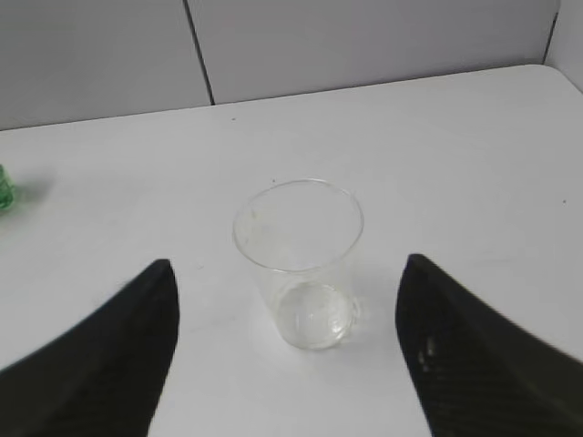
### State whether the green bottle appears left or right of the gripper.
left

### In which direction and by how much should the end effector translate sideways to align with the cup near (298, 231)?
0.009 m right

### How far must the jaws travel forward to reach the level of the green bottle?
approx. 0.311 m

### how far forward along the gripper's pointing direction is the cup near (298, 231) relative to the finger tips
approx. 0.166 m

